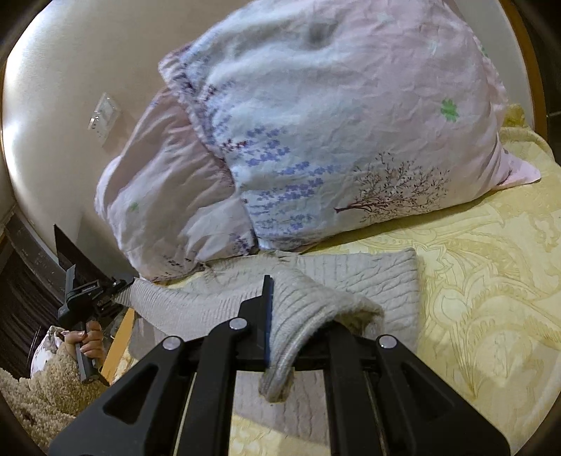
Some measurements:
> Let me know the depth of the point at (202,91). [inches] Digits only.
10.3
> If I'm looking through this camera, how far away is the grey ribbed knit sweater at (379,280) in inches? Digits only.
7.7
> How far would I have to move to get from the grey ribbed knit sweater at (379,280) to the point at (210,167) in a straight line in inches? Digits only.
11.4
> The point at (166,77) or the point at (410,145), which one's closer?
point at (410,145)
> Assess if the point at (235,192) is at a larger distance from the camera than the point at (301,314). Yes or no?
yes
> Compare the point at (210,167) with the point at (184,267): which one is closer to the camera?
point at (210,167)
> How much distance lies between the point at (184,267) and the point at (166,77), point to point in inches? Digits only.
15.8
